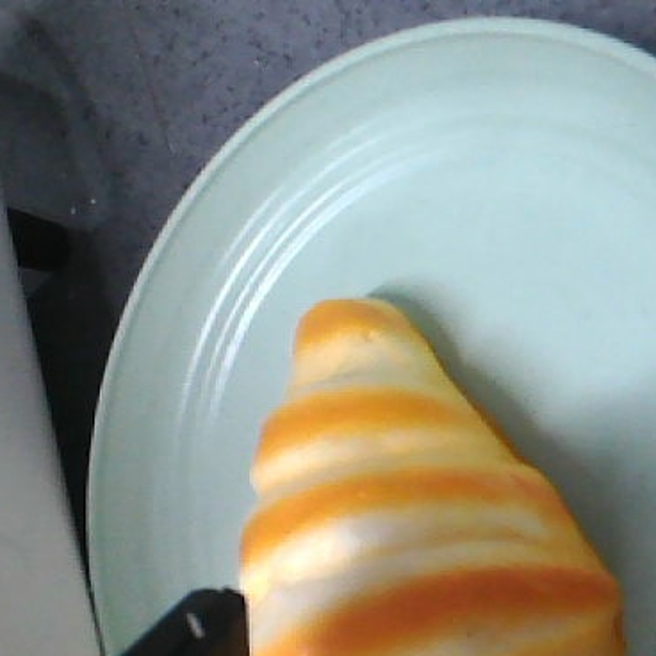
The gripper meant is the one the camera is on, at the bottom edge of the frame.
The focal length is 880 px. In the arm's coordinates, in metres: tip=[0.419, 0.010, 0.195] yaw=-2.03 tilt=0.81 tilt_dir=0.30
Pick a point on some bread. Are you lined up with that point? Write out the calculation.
Bread: pixel (435, 646)
Going straight down, the gripper lands at: (558, 635)
Offset right in the image ≈ -0.014 m
Offset up in the image ≈ -0.001 m
Image right, in the arm's axes = (cos(yaw), sin(yaw)) = (cos(-2.03), sin(-2.03)) = (-0.443, -0.896)
Image up, in the arm's axes = (-sin(yaw), cos(yaw)) = (0.896, -0.443)
Move = offset right * image right + offset up * image up = -0.014 * (-0.443, -0.896) + (-0.001) * (0.896, -0.443) = (0.005, 0.013) m
New position = tip + move = (0.419, 0.010) + (0.005, 0.013) = (0.424, 0.023) m
Distance to move = sqrt(0.005^2 + 0.013^2) = 0.014 m
Lined up (within 0.02 m)? 0.014 < 0.02, so yes
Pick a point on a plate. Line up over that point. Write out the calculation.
Plate: pixel (606, 257)
Going straight down, the gripper lands at: (558, 635)
Offset right in the image ≈ -0.006 m (as if seen from straight overhead; perspective puts the point's pixel right of the landing spot)
Offset up in the image ≈ 0.076 m
Image right, in the arm's axes = (cos(yaw), sin(yaw)) = (cos(-2.03), sin(-2.03)) = (-0.443, -0.896)
Image up, in the arm's axes = (-sin(yaw), cos(yaw)) = (0.896, -0.443)
Move = offset right * image right + offset up * image up = -0.006 * (-0.443, -0.896) + 0.076 * (0.896, -0.443) = (0.071, -0.028) m
New position = tip + move = (0.419, 0.010) + (0.071, -0.028) = (0.490, -0.018) m
Distance to move = sqrt(0.071^2 + (-0.028)^2) = 0.076 m
Lined up already (within 0.02 m)? 0.076 >= 0.02, so no
